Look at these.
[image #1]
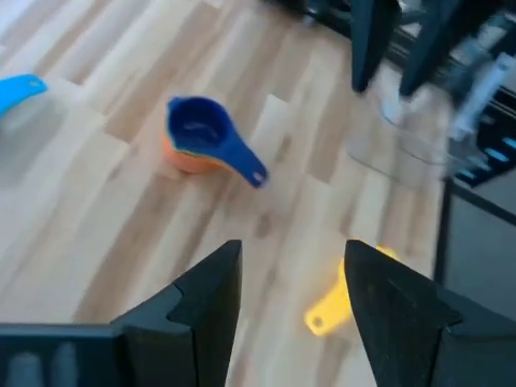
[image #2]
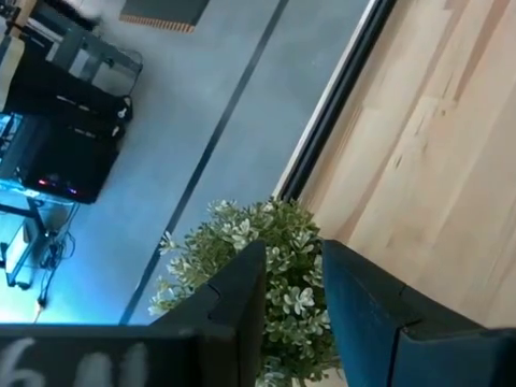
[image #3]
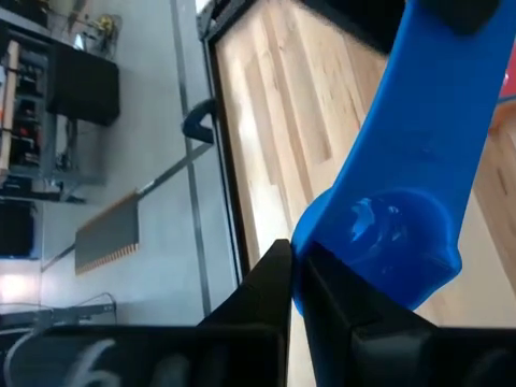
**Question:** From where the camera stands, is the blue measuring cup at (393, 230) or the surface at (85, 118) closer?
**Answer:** The blue measuring cup at (393, 230), by the look of it.

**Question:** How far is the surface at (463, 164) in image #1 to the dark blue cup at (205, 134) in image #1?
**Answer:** That's roughly 17.4 inches.

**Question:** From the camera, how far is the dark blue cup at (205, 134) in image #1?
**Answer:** Its depth is about 17.4 inches.

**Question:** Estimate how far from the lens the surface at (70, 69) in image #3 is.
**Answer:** That's 124.7 inches.

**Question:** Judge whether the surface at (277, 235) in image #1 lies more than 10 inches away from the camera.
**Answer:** yes

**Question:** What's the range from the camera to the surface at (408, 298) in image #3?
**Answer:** Around 4.5 inches.

